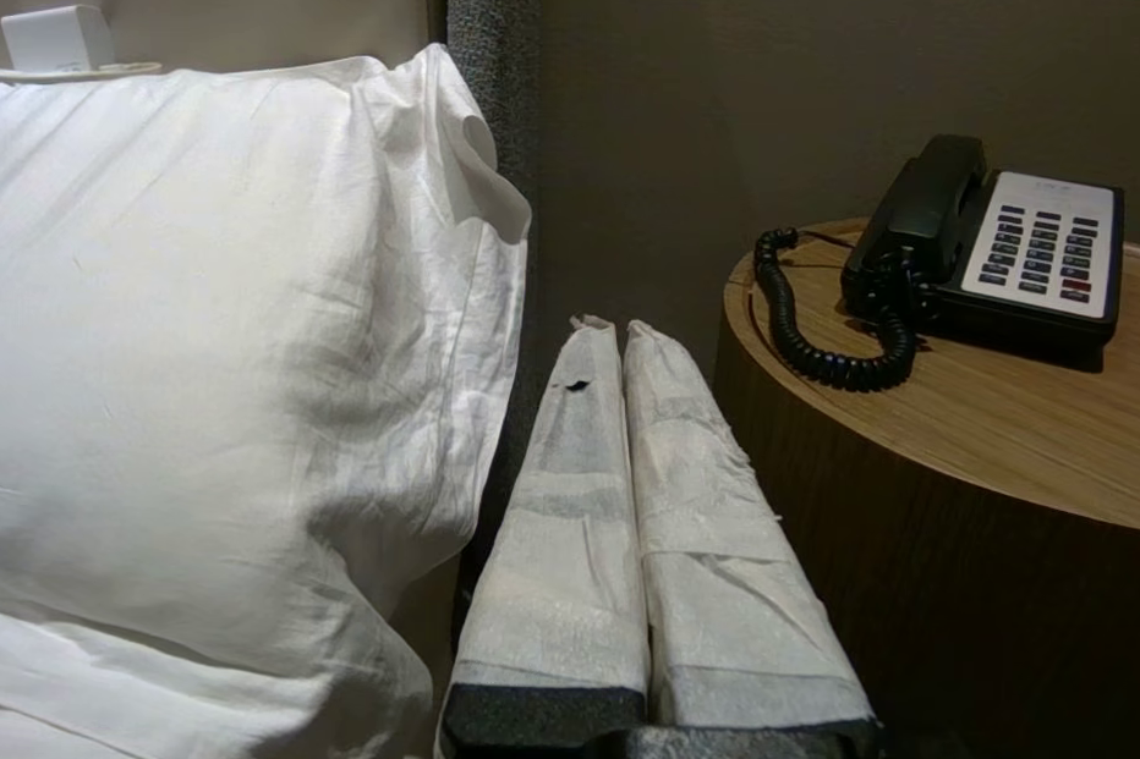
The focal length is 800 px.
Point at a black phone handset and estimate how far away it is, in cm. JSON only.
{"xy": [931, 281], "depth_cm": 48.1}
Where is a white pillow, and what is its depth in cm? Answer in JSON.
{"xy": [127, 483], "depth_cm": 28.6}
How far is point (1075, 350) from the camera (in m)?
0.453
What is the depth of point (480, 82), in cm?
49.2
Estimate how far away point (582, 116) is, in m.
0.728
